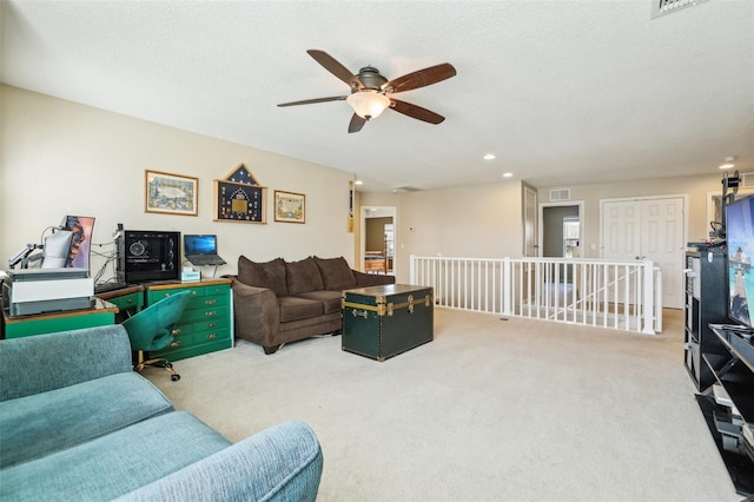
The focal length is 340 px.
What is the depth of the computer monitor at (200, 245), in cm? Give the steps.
Opposite edges: (183, 244), (217, 244)
Real size ≈ 38.9 cm
Size in the image = 217 - 183 = 34 px
Distance = focal length × real size / size in the image = 340 × 38.9 / 34 = 389.0 cm
